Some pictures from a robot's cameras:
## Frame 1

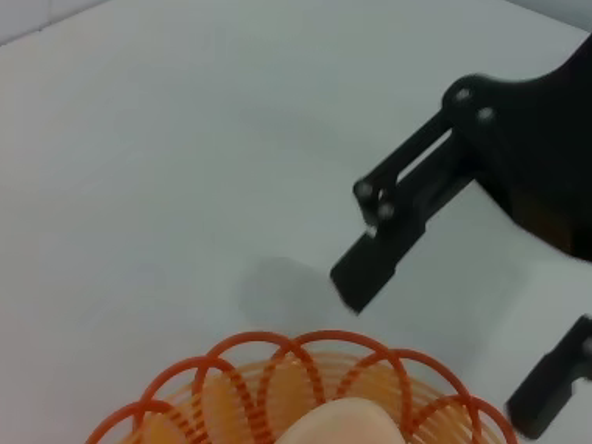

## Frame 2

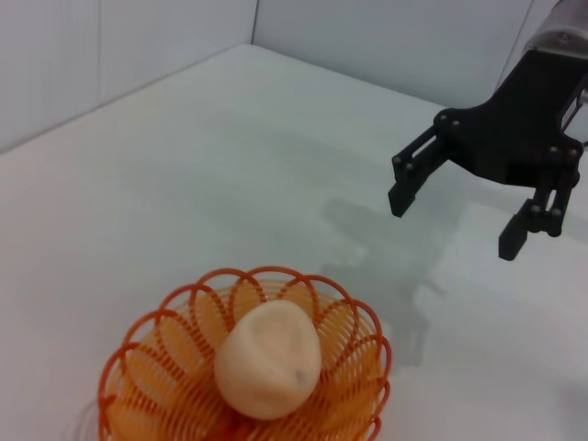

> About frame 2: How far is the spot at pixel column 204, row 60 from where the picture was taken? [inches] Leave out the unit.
31.3
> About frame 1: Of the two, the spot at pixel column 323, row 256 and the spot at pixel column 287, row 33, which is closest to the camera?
spot at pixel column 323, row 256
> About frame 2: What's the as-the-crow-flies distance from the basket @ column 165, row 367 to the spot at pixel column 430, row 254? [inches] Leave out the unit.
11.2
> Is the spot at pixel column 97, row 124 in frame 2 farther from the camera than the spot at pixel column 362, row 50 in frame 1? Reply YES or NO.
NO.
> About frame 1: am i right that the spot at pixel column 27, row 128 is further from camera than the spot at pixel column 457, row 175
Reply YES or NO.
YES.
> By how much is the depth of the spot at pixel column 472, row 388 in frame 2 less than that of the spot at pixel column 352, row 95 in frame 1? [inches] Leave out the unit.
9.8
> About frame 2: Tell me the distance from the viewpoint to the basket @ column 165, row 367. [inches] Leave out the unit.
12.3
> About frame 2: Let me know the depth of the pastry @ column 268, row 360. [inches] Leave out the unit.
11.0
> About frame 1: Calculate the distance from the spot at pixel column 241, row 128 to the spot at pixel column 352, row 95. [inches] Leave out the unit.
4.0
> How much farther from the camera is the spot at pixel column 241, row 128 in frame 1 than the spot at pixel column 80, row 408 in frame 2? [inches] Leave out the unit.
10.0
